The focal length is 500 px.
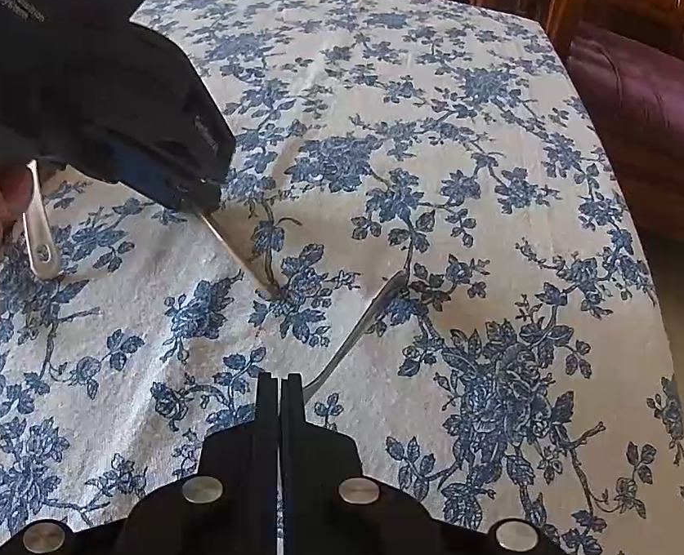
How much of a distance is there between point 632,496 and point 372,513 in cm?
15.9

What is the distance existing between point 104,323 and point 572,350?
0.22m

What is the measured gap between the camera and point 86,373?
187 millimetres

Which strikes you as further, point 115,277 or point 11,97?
point 115,277

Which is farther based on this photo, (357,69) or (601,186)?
(357,69)

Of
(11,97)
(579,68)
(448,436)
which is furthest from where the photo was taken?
(579,68)

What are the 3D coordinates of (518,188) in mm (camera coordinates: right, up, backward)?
(114, 56, -306)

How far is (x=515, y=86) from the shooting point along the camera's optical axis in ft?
1.39

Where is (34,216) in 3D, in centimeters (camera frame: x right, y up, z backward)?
(-15.5, 3.1, -22.1)

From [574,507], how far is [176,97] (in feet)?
0.67

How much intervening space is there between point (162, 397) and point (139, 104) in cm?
11.2

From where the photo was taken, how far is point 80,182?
27.2cm

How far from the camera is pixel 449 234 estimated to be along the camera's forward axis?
0.27 m

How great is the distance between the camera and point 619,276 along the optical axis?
26.0cm

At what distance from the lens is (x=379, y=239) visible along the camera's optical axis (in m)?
0.26

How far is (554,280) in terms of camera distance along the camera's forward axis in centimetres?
25.2

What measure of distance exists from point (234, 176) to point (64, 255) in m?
0.11

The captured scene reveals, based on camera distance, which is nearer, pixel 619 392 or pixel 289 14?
pixel 619 392

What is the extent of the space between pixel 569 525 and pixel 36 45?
0.753 feet

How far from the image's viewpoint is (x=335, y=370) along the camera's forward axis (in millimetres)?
203

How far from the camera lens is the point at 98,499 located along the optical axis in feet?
0.50

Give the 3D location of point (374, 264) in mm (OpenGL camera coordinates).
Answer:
(16, 7, -247)

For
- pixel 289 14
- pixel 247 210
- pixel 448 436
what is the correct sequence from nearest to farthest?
pixel 448 436 < pixel 247 210 < pixel 289 14
